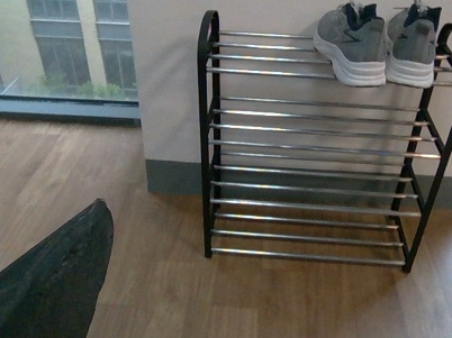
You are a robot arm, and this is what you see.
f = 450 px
[request] To pick up the grey sneaker located at [352, 36], how wide is it across in cm? Round it.
[reply] 12 cm or so.
[request] From this vantage point, how far off is the grey sneaker located at [352, 36] in cm? Round it.
[reply] Close to 74 cm.
